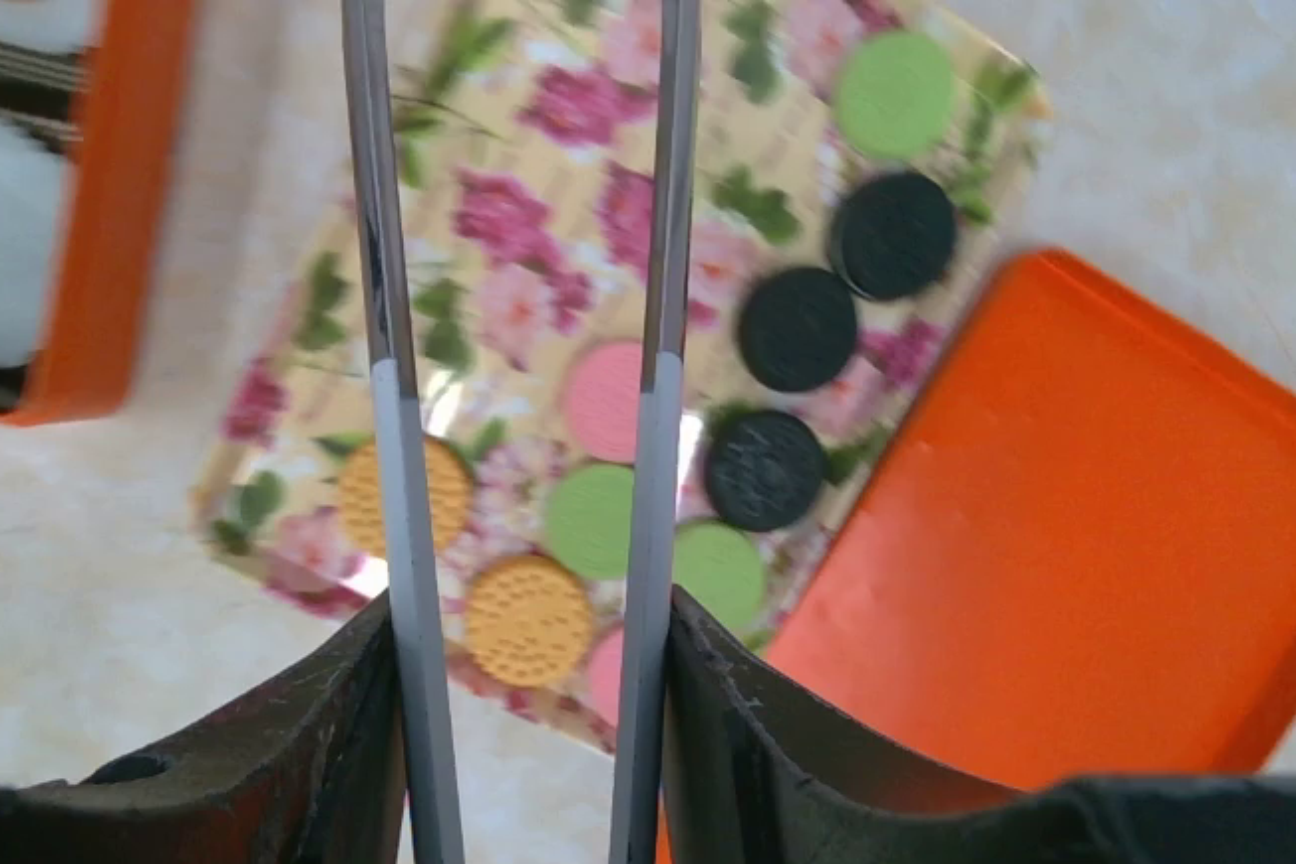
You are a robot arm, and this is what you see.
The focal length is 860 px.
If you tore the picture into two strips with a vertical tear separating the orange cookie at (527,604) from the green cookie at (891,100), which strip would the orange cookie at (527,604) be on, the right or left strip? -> left
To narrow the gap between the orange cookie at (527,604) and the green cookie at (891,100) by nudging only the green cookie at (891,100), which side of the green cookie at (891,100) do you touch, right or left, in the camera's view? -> right
